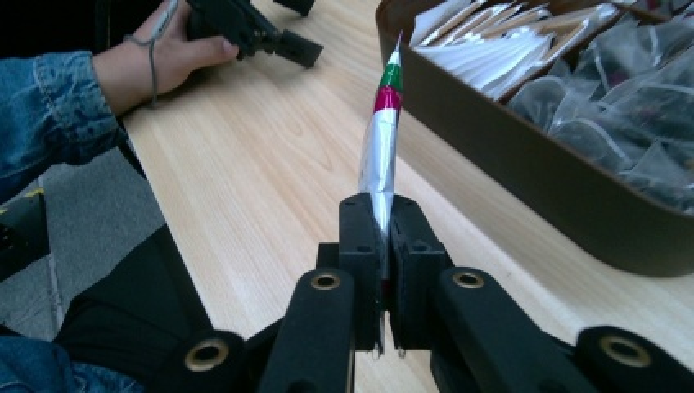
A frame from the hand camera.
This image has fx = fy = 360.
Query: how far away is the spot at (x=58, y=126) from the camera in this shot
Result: The spot at (x=58, y=126) sits about 30.7 centimeters away.
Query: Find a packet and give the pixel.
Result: (x=382, y=136)
